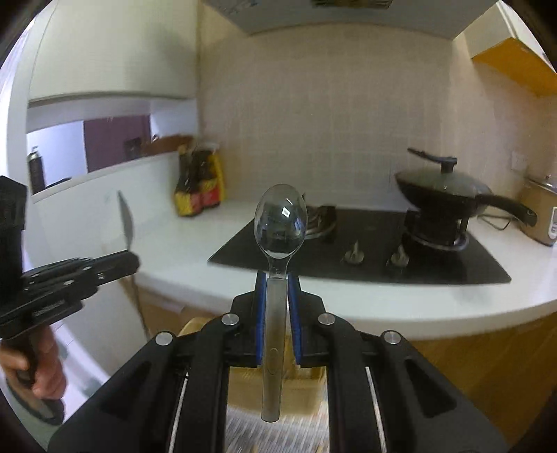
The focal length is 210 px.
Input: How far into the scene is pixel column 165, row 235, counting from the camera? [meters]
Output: 0.623
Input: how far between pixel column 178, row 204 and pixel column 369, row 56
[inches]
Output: 36.3
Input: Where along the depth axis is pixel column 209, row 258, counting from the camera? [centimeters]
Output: 47.0
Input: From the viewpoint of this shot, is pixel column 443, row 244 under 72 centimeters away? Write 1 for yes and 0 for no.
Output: 1
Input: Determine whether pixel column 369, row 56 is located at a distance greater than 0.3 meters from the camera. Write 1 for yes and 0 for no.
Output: 1
